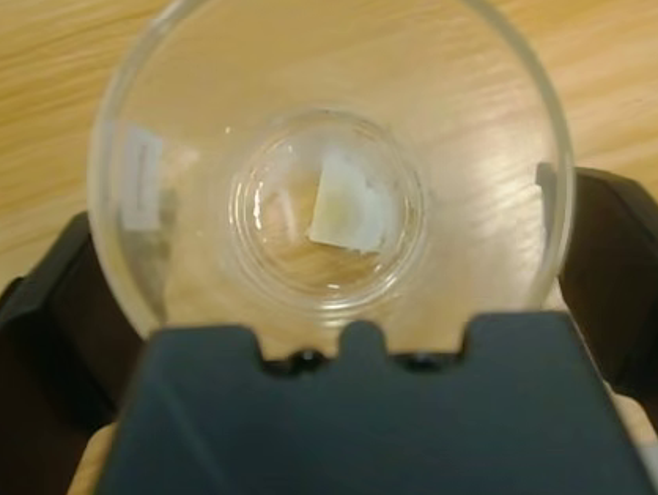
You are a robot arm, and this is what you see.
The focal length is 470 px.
<question>How far into the scene is the surface at 306,196, counting from the camera?</question>
<answer>143 millimeters</answer>
<question>Please report the distance between the lens and the surface at 602,18.</question>
<answer>151 millimeters</answer>
<question>depth from camera for the surface at 644,390</question>
<answer>83 millimeters</answer>
<question>Determine whether the surface at 381,245 is located at a distance greater than 84 millimeters from the camera. (Y/N)</question>
<answer>Y</answer>
<question>the camera and the surface at 40,200 more than 200 millimeters apart? (Y/N)</question>
<answer>N</answer>
<question>So how far away from us is the surface at 562,74 in this picture?</question>
<answer>152 millimeters</answer>
<question>What's the distance from my viewpoint to the surface at 18,270?</question>
<answer>147 millimeters</answer>
